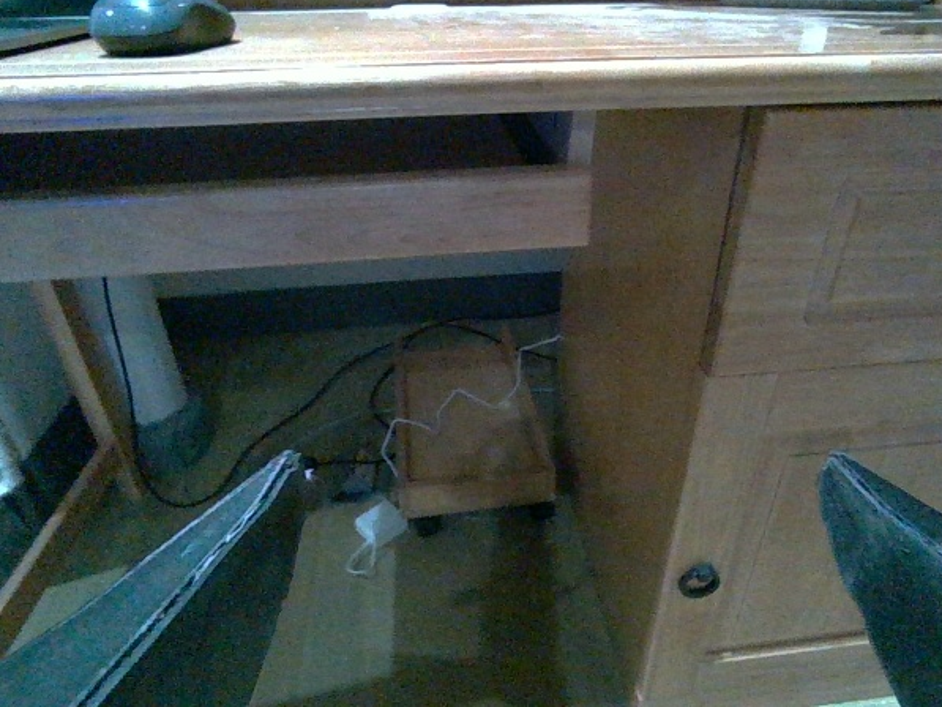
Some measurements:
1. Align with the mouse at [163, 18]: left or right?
left
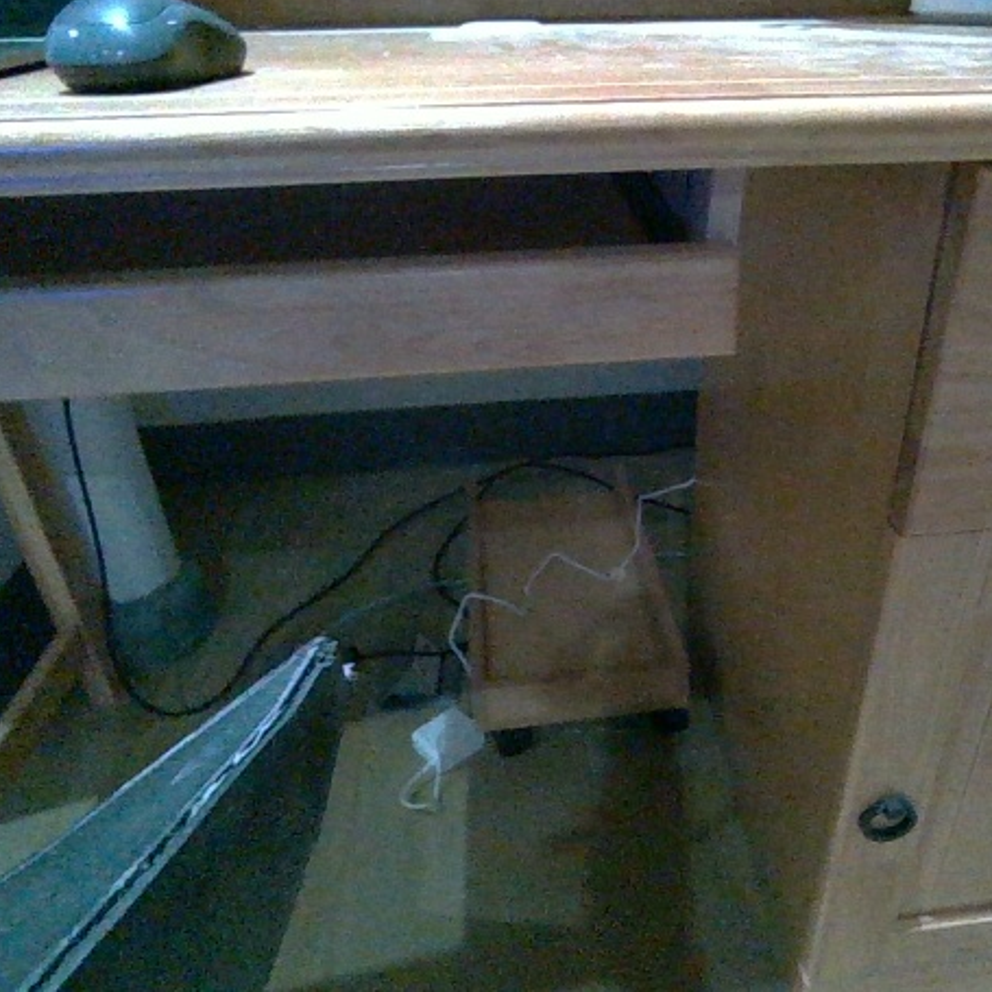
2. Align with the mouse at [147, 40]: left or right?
left
